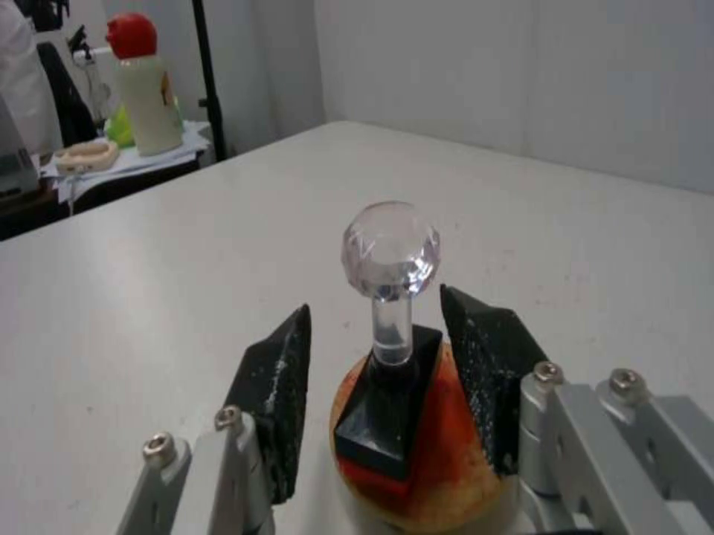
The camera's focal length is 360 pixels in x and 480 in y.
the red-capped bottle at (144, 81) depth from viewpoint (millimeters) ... 693
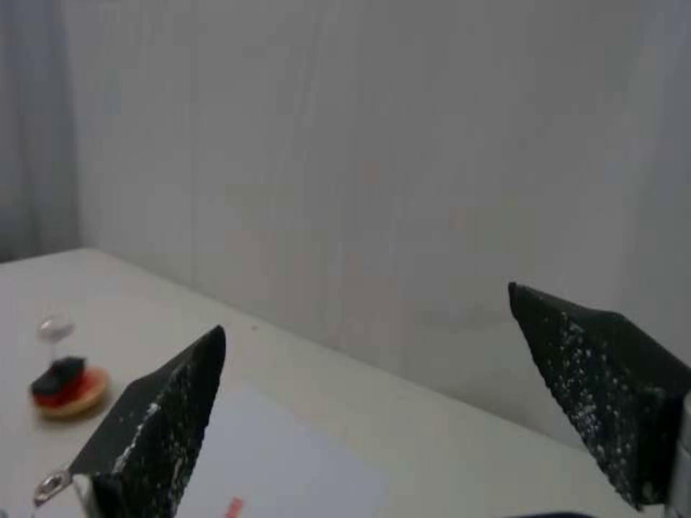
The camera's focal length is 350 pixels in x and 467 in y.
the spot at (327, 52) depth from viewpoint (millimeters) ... 456
